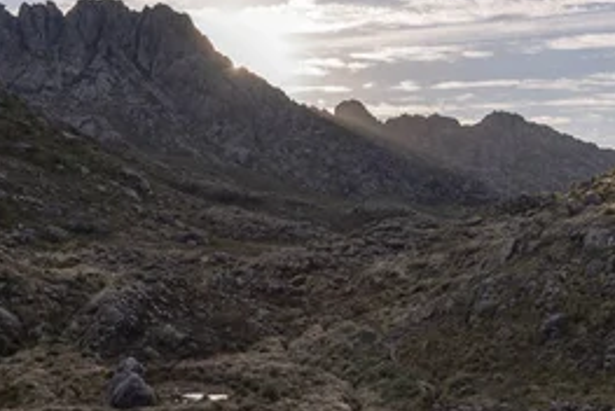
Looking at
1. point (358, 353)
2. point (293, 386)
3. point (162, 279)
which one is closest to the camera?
point (293, 386)

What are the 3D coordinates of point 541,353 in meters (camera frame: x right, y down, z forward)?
(12.30, 7.82, 37.33)

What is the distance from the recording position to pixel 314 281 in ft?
225

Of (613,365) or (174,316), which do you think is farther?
(174,316)

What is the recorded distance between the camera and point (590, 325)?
122 feet

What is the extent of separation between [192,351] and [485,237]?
41.9 meters

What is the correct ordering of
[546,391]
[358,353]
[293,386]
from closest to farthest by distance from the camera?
[546,391] → [293,386] → [358,353]

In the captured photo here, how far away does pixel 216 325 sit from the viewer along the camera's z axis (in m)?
49.8

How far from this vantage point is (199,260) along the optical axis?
74.5m

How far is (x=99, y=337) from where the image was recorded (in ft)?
138

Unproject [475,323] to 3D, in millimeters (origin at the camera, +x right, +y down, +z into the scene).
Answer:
(10421, 7328, 43851)

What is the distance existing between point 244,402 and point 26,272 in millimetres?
21297

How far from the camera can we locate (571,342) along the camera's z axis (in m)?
37.0

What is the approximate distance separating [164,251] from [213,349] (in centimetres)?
3255

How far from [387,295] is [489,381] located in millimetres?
23773

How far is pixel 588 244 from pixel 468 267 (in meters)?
12.8

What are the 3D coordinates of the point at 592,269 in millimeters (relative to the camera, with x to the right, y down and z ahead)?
(17000, 3840, 42227)

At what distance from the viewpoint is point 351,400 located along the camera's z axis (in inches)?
1469

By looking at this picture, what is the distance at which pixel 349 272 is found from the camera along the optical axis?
72.2m

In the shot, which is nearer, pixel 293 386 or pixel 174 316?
pixel 293 386

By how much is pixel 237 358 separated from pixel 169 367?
462 cm

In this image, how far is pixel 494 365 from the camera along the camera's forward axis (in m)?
37.9

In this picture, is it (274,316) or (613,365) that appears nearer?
(613,365)
